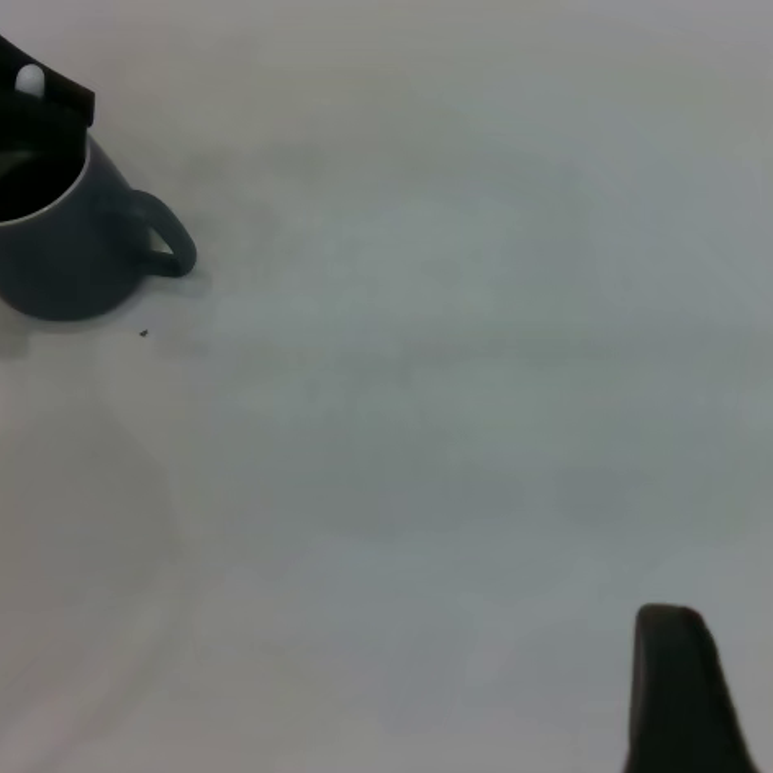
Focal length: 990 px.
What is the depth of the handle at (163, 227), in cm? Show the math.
Actual size ≈ 4.3 cm
Edges: (156, 197), (175, 278)
Apparent size = √((175 - 156)² + (278 - 197)²) = 83 px
Distance = focal length · actual size / apparent size = 990 · 4.3 / 83 = 51.3 cm
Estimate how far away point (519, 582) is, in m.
0.442
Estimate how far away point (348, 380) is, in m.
0.494
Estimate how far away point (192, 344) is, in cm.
50.6
